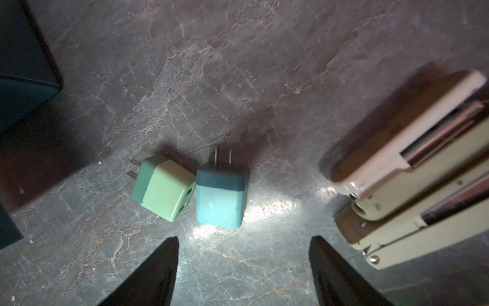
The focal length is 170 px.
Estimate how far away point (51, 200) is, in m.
0.206
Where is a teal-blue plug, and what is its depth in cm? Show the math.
Position in the image: (221, 180)
Edge pixels: (196, 185), (246, 190)
Span in the image = √((246 - 196)² + (190 - 185)²) = 50 px
Physical span ≈ 4.1 cm
Depth = focal length × physical span / span in the image = 170 × 4.1 / 50 = 13.9 cm
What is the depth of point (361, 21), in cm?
12.9
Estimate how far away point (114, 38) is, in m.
0.166
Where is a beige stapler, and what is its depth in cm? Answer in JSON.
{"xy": [413, 180], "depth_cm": 11.1}
